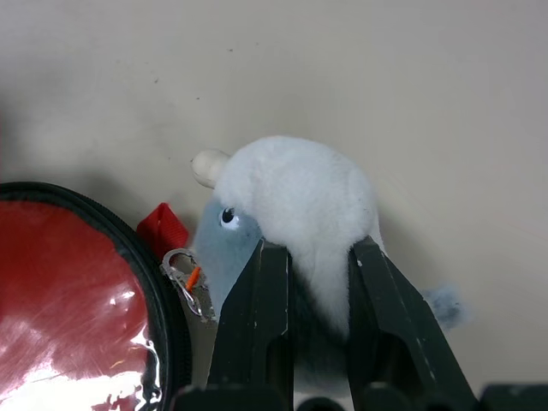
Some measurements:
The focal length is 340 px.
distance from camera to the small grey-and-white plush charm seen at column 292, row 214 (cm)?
8.2
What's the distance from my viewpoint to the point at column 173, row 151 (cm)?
18.6
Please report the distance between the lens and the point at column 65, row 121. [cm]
19.4
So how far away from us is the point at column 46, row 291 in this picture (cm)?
14.7
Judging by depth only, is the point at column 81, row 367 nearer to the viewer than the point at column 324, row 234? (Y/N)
N
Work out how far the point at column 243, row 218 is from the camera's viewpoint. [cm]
9.7
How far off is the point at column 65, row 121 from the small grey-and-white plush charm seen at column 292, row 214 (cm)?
17.5
